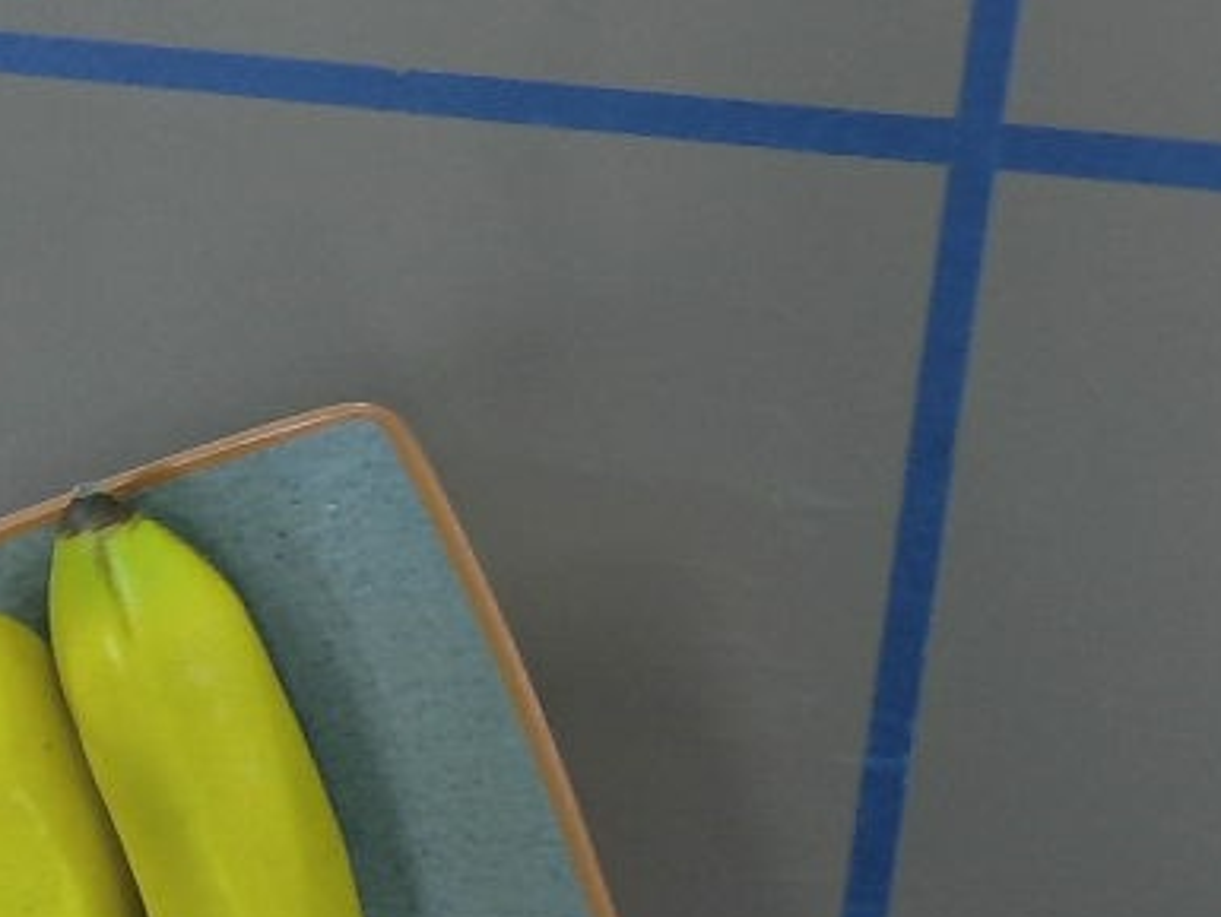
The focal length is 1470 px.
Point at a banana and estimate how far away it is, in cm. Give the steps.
Pixel: (201, 759)
Opposite edges: (125, 850), (329, 804)
Apparent size = √((329 - 125)² + (850 - 804)²) = 209 px
Actual size ≈ 4.1 cm
Distance from the camera = focal length · actual size / apparent size = 1470 · 4.1 / 209 = 28.8 cm
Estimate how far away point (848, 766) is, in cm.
33.4
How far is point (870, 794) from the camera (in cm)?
33.3
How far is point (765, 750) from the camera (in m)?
0.337
